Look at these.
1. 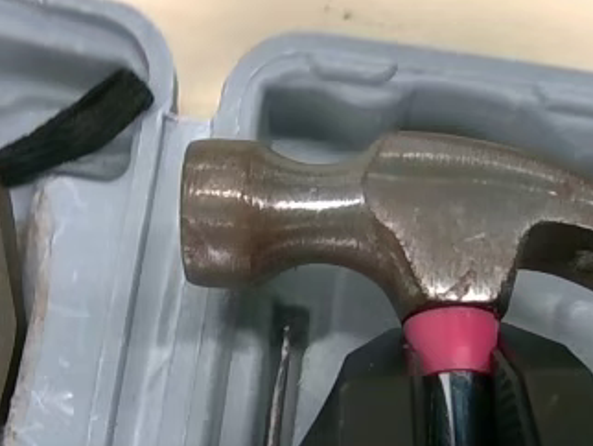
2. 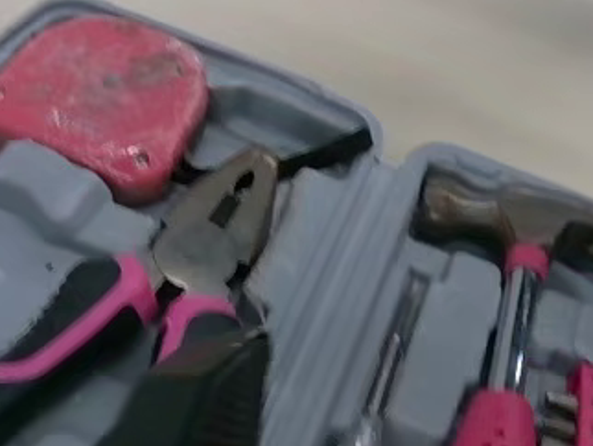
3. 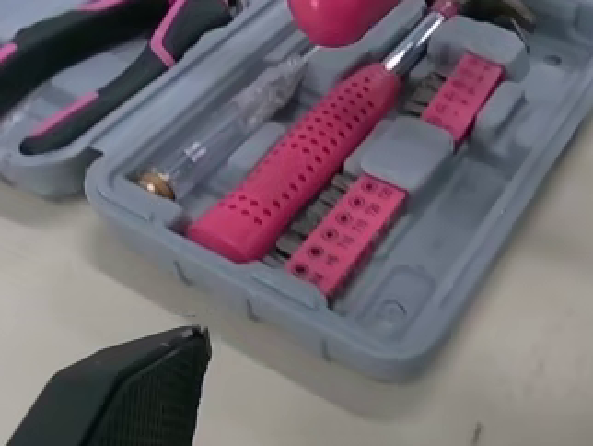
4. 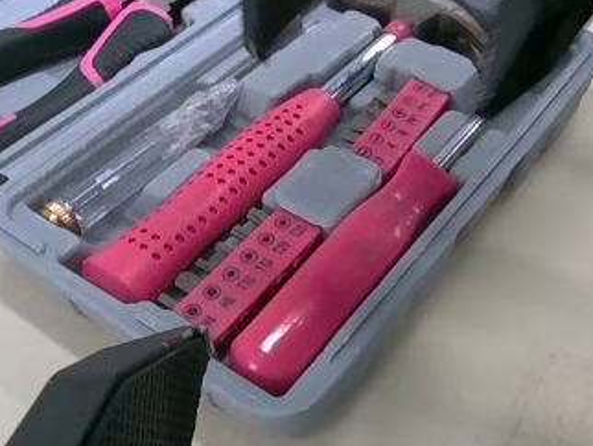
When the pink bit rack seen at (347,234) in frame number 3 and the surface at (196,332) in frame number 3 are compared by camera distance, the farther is the pink bit rack seen at (347,234) in frame number 3.
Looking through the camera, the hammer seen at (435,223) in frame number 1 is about 3.6 inches away.
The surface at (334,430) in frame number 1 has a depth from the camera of 2.8 inches.
